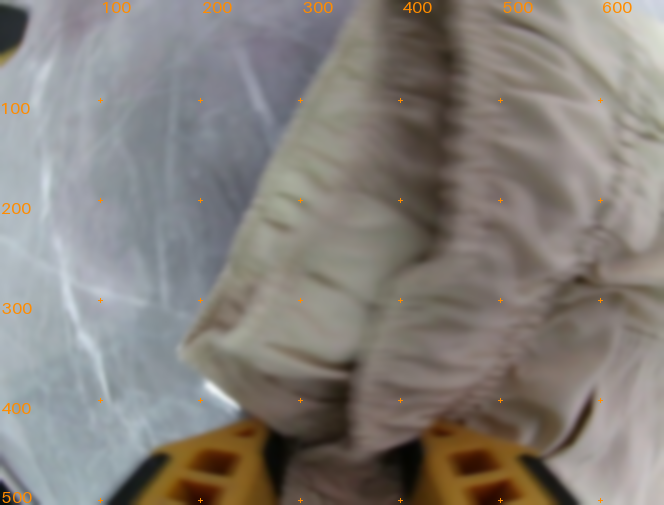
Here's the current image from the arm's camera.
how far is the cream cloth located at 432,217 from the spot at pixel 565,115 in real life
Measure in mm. 45 mm.
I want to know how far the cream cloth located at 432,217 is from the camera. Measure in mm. 74 mm.
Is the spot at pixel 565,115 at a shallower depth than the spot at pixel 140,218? Yep.
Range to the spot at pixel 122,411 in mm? 102 mm.
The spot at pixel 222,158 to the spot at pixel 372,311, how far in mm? 64 mm.
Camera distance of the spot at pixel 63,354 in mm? 101 mm.
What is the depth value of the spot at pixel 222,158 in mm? 99 mm.
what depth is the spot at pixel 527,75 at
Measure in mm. 68 mm.
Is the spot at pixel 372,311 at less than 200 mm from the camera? Yep.
